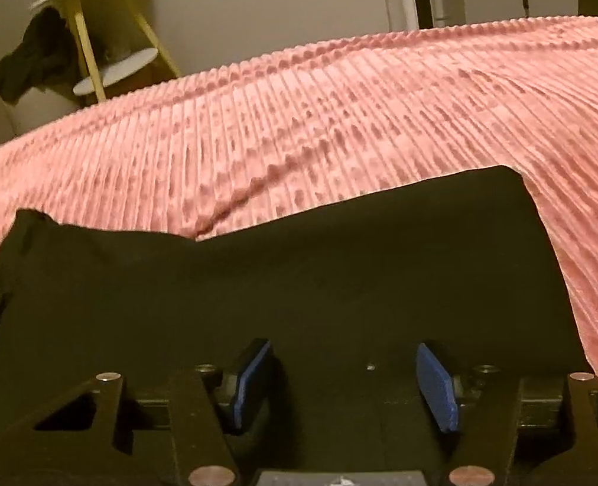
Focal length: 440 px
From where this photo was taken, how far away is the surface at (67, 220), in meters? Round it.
about 0.33 m
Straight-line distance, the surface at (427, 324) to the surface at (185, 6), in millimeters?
about 1865 mm
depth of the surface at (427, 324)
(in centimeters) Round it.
about 15 cm
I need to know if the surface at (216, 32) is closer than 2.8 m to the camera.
yes
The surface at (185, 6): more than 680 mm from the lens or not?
yes
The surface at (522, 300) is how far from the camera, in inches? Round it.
about 6 in
